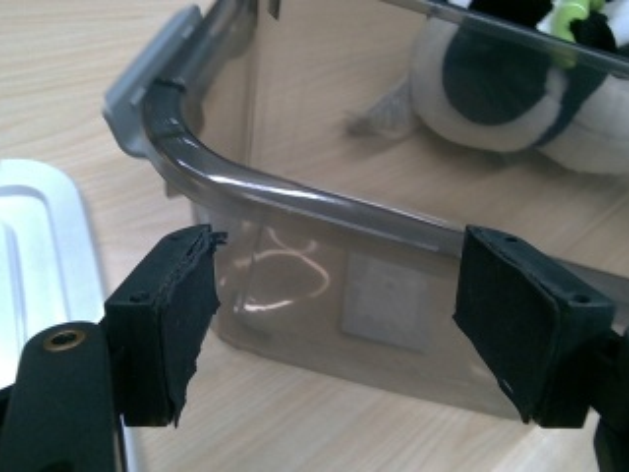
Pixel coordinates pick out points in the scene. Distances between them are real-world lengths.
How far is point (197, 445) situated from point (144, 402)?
12.7 cm

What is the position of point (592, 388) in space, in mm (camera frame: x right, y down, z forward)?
(45, 25, 70)

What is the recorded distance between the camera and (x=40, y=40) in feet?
1.086

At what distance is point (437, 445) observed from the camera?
0.204 metres

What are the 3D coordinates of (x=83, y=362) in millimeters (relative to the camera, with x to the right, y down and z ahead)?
(-33, 18, 60)

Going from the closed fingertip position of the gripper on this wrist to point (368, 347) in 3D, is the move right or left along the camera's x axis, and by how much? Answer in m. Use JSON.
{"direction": "right", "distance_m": 0.022}

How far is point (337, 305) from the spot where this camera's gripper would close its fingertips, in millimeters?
125

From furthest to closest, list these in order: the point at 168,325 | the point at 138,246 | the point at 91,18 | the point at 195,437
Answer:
1. the point at 91,18
2. the point at 138,246
3. the point at 195,437
4. the point at 168,325

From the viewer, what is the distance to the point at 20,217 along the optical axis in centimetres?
22.2

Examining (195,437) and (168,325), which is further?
(195,437)

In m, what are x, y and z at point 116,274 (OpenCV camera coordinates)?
(-0.104, 0.020, 0.221)

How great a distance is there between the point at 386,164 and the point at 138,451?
23.7 centimetres

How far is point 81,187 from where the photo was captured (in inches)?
9.85

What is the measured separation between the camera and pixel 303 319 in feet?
0.750

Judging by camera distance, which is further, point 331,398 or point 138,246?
point 138,246

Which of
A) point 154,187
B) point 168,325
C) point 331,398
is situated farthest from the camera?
point 154,187

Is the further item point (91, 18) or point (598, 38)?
point (91, 18)

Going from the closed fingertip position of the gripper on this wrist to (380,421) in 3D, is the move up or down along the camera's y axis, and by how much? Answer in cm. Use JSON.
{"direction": "down", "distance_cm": 8.2}

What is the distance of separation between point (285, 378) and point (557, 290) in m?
0.158

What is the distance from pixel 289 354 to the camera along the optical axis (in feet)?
0.706

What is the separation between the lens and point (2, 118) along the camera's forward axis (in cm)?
27.0

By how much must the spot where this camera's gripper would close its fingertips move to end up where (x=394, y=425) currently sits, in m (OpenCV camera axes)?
(0.032, 0.084, 0.092)

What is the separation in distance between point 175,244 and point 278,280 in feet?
0.483

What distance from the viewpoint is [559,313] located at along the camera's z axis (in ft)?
0.227

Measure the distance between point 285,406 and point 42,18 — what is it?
1.219 ft

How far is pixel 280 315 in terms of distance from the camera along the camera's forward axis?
0.227 metres

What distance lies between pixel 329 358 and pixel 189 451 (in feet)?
0.257
